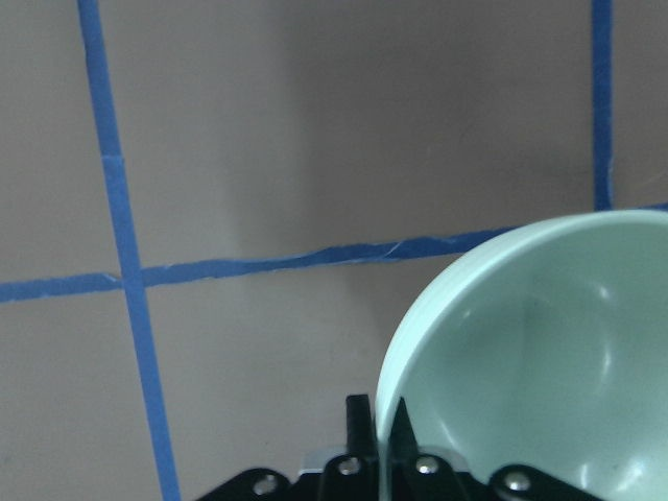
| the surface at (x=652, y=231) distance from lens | 6 in |
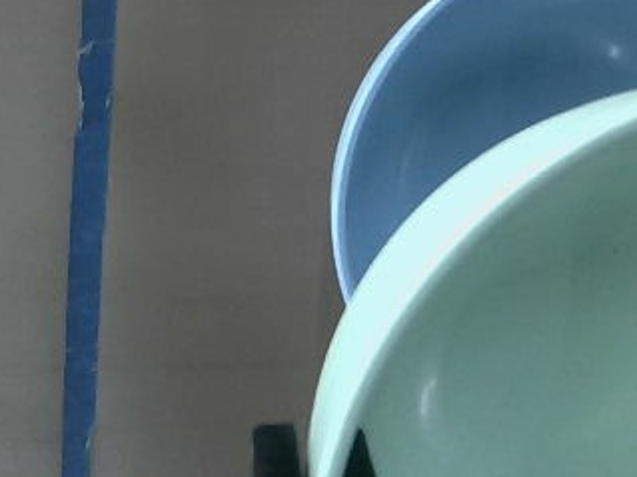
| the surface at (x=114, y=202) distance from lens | 11 in |
